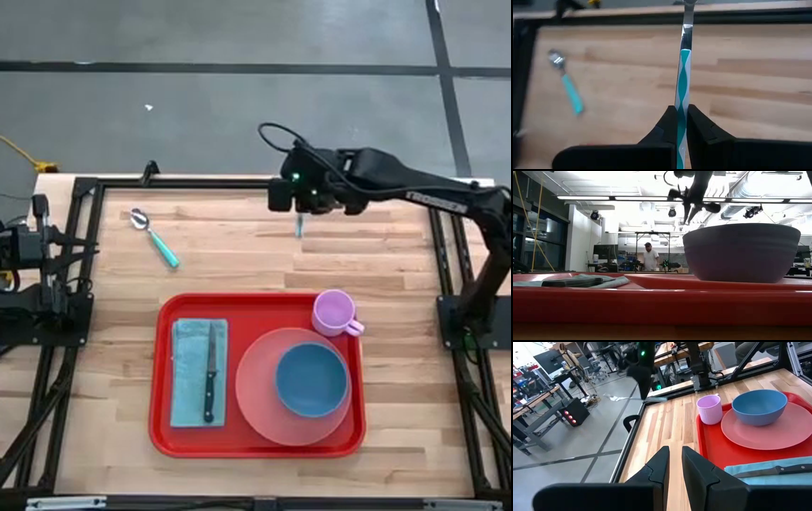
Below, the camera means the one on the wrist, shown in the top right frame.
more distant of the surface at <595, 86> / the teal-and-white-handled utensil at <683, 70> ... the surface at <595, 86>
the teal-and-white-handled utensil at <683, 70> to the surface at <639, 116> dist ... 27 centimetres
depth reading for the surface at <779, 96> ... 27 centimetres
depth of the surface at <619, 140> ... 35 centimetres
range to the surface at <621, 99> ... 36 centimetres
the surface at <701, 48> depth (from camera) ... 32 centimetres
